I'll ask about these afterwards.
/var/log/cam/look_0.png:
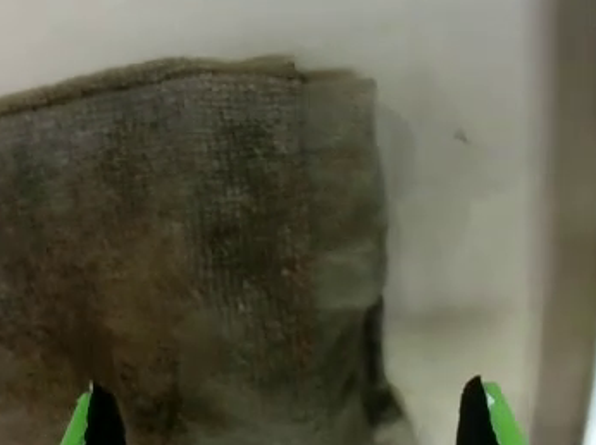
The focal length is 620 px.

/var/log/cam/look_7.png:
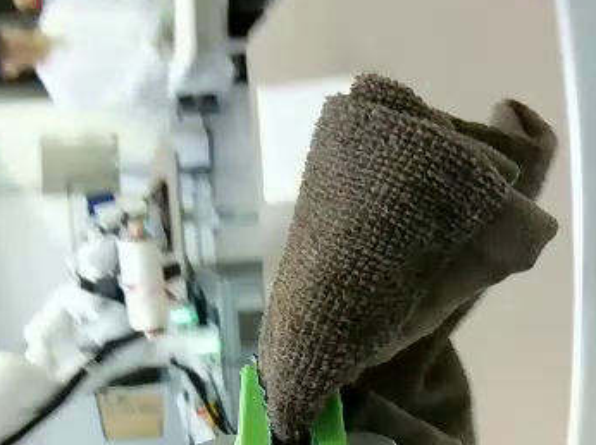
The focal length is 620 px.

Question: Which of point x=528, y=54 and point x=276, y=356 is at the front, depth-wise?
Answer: point x=276, y=356

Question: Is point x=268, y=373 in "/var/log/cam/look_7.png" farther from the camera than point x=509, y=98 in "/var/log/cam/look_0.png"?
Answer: no

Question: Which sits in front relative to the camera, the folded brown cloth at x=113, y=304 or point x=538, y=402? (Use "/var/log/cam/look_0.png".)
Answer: the folded brown cloth at x=113, y=304

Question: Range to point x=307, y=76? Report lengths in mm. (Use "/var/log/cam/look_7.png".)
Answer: 727 mm

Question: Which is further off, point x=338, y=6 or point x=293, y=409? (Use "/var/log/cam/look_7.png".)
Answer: point x=338, y=6

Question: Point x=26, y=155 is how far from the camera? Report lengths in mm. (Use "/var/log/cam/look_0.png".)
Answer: 130 mm

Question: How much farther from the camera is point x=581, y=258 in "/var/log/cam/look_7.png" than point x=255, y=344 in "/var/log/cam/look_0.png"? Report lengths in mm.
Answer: 137 mm

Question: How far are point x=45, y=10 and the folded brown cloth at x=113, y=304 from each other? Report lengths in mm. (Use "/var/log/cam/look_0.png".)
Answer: 70 mm

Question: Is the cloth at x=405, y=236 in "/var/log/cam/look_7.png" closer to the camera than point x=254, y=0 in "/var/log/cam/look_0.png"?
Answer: yes

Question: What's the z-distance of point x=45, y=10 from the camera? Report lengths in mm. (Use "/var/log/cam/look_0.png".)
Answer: 130 mm

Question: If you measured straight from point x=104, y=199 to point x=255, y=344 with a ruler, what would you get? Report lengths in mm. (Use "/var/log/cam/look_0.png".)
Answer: 48 mm

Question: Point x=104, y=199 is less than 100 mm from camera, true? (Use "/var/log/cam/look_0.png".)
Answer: no

